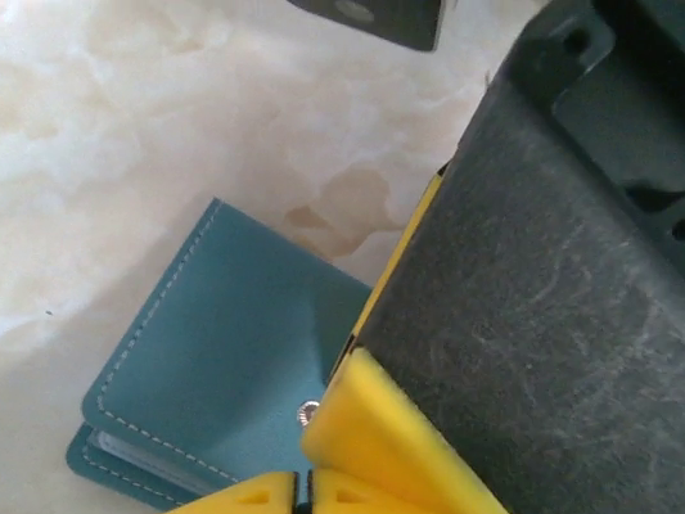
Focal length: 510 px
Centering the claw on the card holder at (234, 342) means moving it 2 centimetres left and 1 centimetre up.
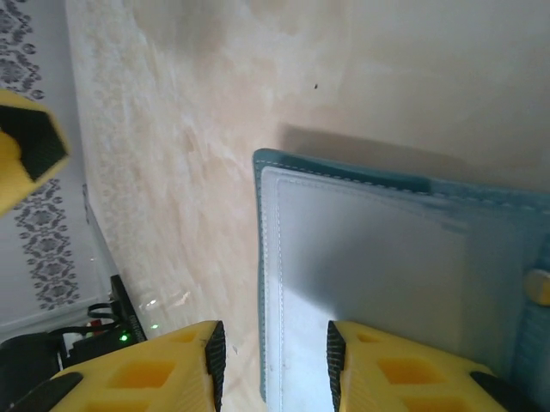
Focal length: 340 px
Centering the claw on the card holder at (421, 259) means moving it 3 centimetres right and 3 centimetres up.
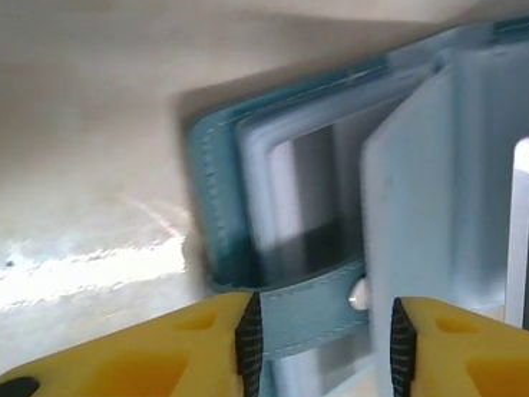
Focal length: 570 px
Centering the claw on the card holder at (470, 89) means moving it 4 centimetres right and 1 centimetre up.
